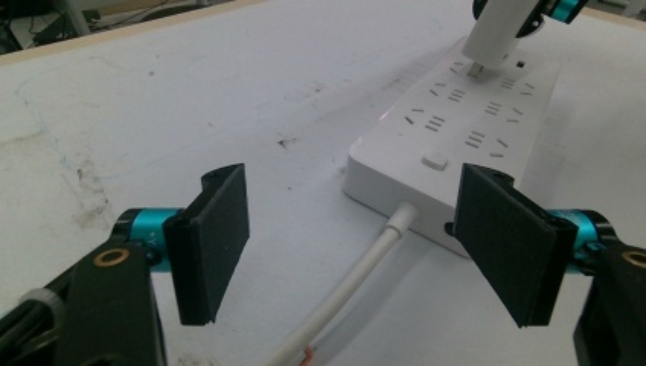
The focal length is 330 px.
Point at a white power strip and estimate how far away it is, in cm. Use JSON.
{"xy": [463, 119], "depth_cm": 21.0}
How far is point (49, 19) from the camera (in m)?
1.915
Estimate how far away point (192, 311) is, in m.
0.077
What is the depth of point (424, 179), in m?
0.171
